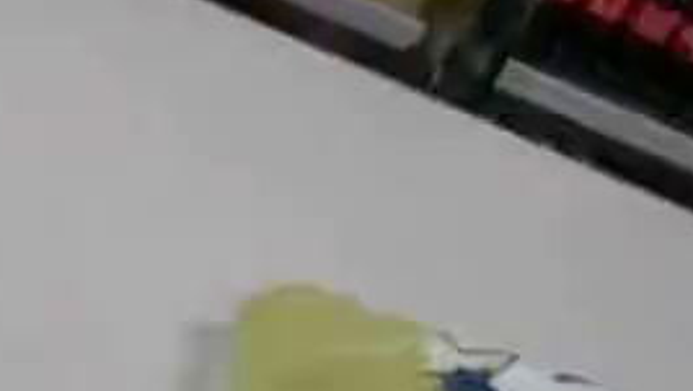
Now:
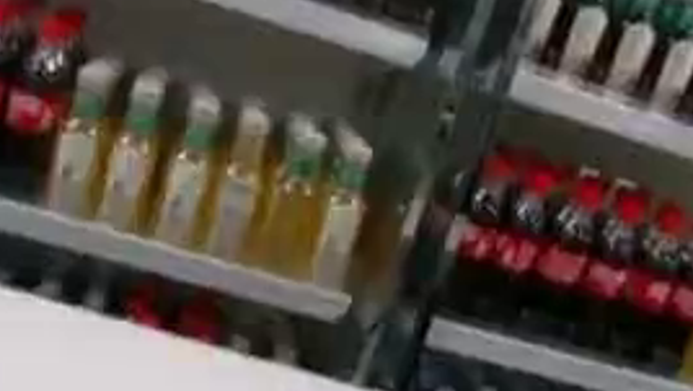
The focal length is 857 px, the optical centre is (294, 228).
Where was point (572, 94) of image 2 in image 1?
out of view
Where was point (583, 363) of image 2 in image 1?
[650, 127]
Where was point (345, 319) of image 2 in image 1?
[416, 49]
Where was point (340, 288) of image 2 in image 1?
[415, 14]
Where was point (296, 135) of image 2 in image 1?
out of view
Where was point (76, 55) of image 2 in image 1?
out of view
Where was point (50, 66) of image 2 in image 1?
out of view
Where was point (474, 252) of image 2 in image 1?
out of view
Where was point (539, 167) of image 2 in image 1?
out of view
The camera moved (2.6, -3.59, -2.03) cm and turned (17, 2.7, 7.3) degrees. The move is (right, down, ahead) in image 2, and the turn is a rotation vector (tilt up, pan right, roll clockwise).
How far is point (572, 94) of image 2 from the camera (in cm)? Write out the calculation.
In image 1: out of view, so can't triangulate
Estimated depth ≈ 113.5 cm
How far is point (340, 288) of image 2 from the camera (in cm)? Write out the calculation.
In image 1: (415, 14)
Lens distortion: small
With the camera's turn undone = (415, 14) rotated by (-17, -2.7, -7.3) degrees = (360, 262)
Disparity in y = 262 − 288 = -26 px
Pixels from centre = 262 − 228 = 34 px
Depth = (focal length × move down − pixels from centre × move ahead) ÷ disparity = (857 × (-3.59) − 34 × (-2.03)) ÷ (-26) = (-3076.63 − (-69.02)) ÷ (-26) = -3007.61 ÷ (-26) = 115.7 cm
